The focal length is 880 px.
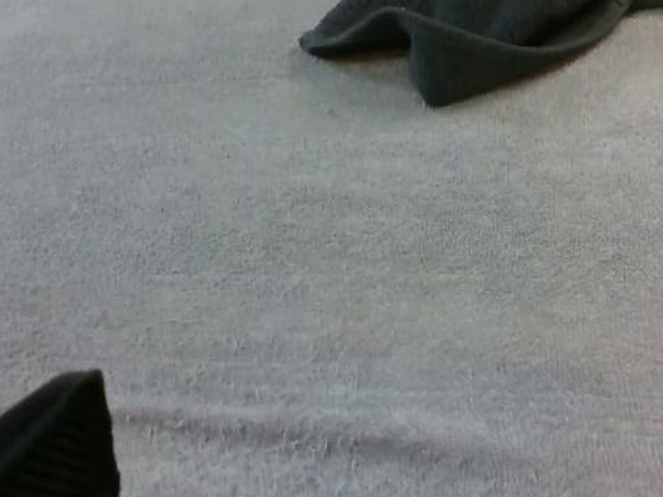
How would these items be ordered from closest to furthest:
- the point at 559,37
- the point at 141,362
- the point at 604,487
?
1. the point at 604,487
2. the point at 141,362
3. the point at 559,37

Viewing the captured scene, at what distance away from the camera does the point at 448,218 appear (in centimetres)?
44.3

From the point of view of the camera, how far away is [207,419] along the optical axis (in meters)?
0.392

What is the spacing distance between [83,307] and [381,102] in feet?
0.665

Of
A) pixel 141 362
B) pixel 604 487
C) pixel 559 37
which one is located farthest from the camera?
pixel 559 37

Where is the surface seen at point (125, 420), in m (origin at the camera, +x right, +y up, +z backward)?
(-0.091, -0.077, -0.400)

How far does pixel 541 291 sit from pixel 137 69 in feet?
1.072

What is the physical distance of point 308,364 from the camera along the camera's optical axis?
0.400 meters

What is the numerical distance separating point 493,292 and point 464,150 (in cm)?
10.1

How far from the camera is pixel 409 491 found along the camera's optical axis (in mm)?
349

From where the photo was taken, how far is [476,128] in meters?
0.485

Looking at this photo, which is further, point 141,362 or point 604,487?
point 141,362

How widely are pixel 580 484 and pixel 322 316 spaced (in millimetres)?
140

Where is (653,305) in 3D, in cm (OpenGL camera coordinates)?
(14.0, -2.5, -38.3)

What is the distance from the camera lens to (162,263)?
0.464 m

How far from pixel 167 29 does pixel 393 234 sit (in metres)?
0.269

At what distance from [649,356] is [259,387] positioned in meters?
0.168

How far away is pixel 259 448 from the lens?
377 mm

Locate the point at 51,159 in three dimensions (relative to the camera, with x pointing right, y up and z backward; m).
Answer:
(-0.170, 0.054, -0.544)

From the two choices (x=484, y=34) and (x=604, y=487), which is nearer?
(x=604, y=487)

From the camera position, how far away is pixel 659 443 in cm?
34.1

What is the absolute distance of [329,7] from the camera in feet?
1.955
